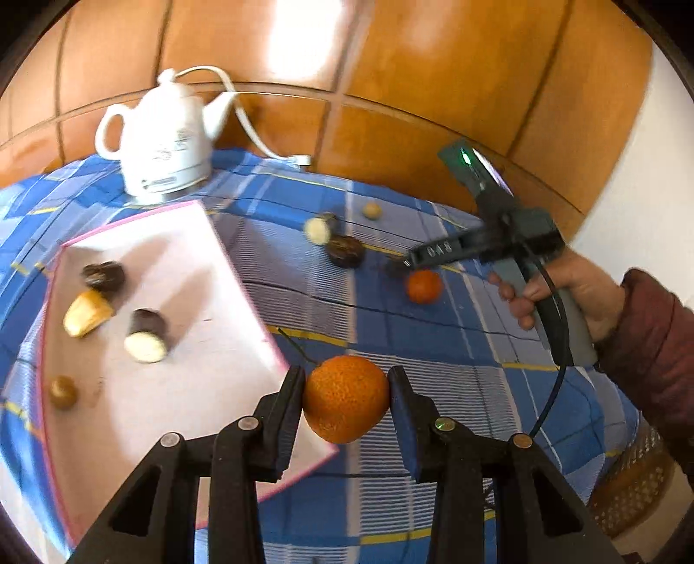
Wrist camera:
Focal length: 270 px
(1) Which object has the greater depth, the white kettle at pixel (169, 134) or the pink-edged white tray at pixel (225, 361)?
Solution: white kettle
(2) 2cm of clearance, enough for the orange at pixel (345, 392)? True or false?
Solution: false
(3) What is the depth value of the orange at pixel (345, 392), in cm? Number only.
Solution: 10.2
